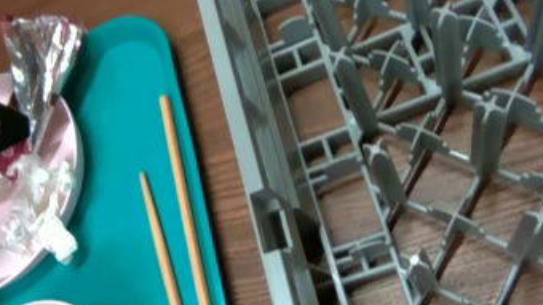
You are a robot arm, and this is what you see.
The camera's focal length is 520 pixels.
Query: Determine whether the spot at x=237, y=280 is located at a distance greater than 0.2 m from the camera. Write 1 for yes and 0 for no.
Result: 1
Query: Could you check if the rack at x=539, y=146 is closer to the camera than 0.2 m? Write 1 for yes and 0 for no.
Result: 0
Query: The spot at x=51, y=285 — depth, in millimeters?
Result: Its depth is about 375 mm.
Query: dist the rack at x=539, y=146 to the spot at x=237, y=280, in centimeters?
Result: 19.8 cm
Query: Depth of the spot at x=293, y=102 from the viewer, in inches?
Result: Its depth is about 14.2 in.
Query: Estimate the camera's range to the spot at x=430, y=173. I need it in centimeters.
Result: Approximately 30.9 cm.
